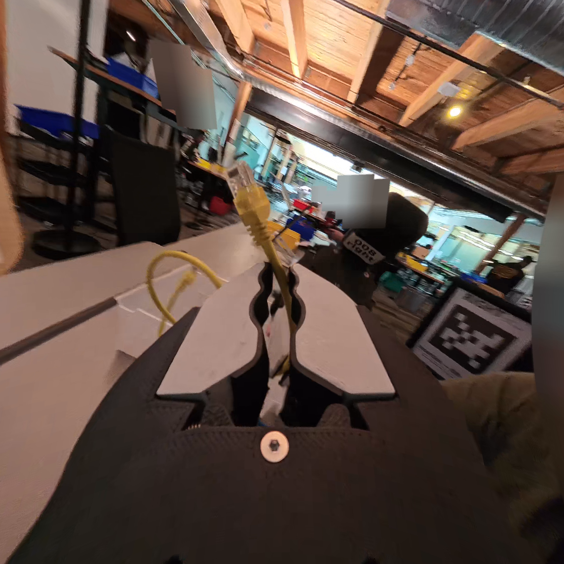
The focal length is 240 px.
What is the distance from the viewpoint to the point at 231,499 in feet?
0.141

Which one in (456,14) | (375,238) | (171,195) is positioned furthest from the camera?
(456,14)

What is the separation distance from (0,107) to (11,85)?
97.01 inches

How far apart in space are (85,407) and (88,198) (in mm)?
2572

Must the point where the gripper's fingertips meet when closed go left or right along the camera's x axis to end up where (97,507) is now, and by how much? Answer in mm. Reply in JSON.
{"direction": "left", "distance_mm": 32}

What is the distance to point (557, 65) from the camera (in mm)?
1746

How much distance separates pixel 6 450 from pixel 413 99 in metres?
6.570

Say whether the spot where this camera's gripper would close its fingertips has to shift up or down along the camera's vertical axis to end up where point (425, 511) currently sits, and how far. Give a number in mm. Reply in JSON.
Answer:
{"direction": "down", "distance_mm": 49}

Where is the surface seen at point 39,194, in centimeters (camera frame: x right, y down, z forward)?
(-235.3, -85.0, 229.4)

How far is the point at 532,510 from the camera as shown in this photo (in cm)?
28.4

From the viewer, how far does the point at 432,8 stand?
5.812ft

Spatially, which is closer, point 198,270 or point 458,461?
point 458,461

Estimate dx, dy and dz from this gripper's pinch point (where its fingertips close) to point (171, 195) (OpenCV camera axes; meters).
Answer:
(-0.525, -0.400, 0.978)

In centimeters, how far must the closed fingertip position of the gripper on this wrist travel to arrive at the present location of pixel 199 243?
98.4

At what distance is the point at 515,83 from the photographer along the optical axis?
2.473 m

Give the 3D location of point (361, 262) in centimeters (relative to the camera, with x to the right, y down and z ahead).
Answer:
(8.5, -2.1, 25.3)

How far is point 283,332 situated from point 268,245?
0.313 feet

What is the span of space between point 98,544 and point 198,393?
0.097 feet

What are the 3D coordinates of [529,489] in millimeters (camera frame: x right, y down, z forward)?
(307, 257, 293)

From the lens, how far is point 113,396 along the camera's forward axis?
0.208ft

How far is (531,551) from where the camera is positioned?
27.0 centimetres

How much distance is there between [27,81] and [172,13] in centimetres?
317.9

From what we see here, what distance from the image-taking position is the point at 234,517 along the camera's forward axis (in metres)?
0.041

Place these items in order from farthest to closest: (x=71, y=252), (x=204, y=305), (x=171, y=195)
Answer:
(x=71, y=252) > (x=171, y=195) > (x=204, y=305)

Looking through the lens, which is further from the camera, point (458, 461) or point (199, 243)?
point (199, 243)

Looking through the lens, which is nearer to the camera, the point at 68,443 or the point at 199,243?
the point at 68,443

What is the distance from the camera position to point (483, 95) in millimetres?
3697
